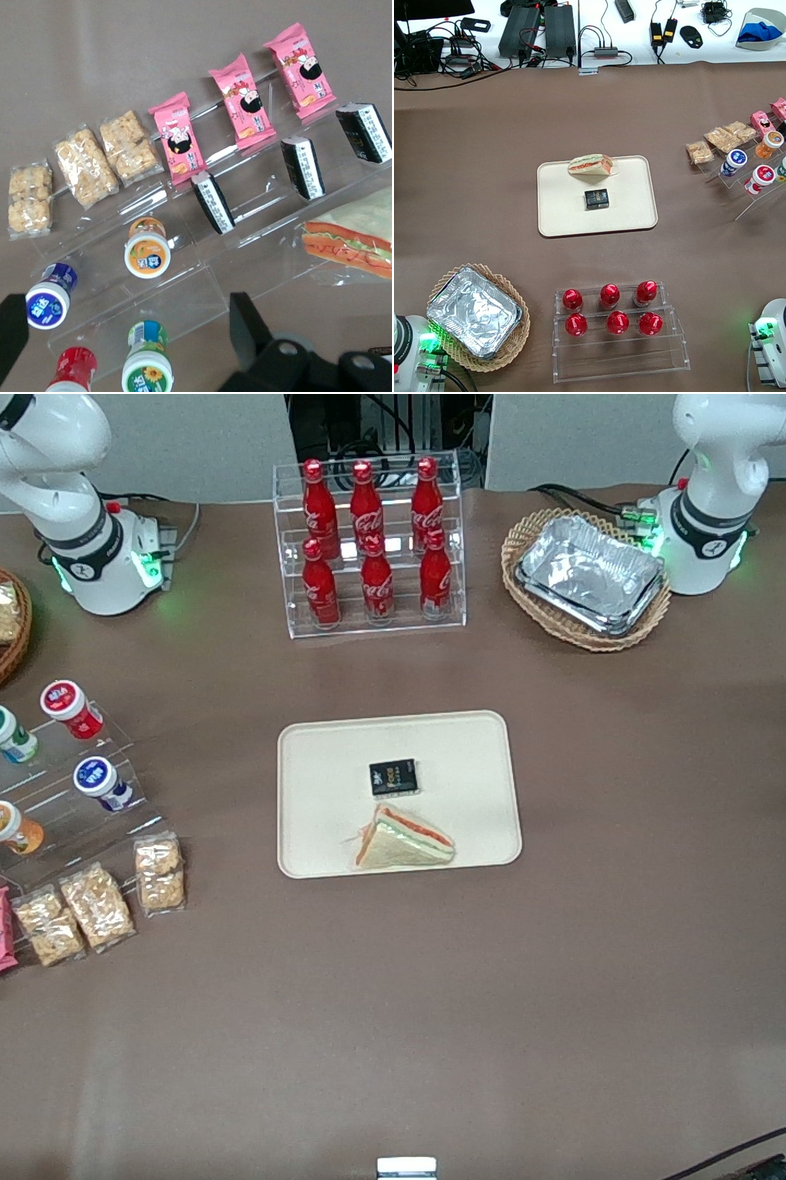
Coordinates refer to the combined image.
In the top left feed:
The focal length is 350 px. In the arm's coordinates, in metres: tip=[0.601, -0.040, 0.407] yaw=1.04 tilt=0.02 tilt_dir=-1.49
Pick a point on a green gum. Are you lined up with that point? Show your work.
Green gum: at (148, 365)
Spot straight below the gripper: (153, 175)
Error right in the picture ≈ -0.002 m
Error up in the picture ≈ -0.174 m
Picture right, in the arm's axes = (cos(yaw), sin(yaw)) = (cos(1.04), sin(1.04)) = (0.506, 0.862)
Picture up, in the arm's axes = (-sin(yaw), cos(yaw)) = (-0.862, 0.506)
Move = error right × picture right + error up × picture up = -0.002 × (0.506, 0.862) + (-0.174) × (-0.862, 0.506) = (0.149, -0.090) m
New position = tip + move = (0.601, -0.040) + (0.149, -0.090) = (0.750, -0.130) m
Length of the move = √(0.149² + (-0.090)²) = 0.174 m
Lined up (within 0.02 m)? 0.174 ≥ 0.02, so no
